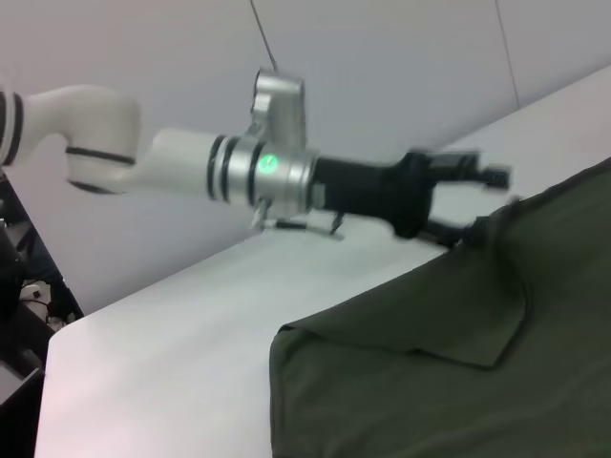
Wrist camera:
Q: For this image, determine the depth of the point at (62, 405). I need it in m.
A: ~0.629 m
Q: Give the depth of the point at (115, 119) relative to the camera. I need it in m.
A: ~0.543 m
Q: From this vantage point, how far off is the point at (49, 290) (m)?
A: ~2.732 m
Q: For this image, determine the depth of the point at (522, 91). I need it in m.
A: ~1.082 m
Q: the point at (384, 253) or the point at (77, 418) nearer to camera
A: the point at (77, 418)
